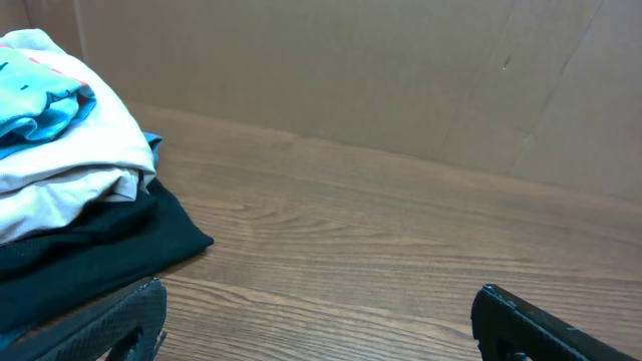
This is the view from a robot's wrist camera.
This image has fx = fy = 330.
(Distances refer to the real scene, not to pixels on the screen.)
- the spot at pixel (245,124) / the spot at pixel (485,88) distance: 43.4 cm
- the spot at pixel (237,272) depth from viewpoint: 30.9 cm
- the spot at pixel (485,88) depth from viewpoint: 56.7 cm
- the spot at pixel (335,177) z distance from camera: 50.1 cm
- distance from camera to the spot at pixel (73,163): 23.3 cm
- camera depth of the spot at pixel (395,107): 59.0 cm
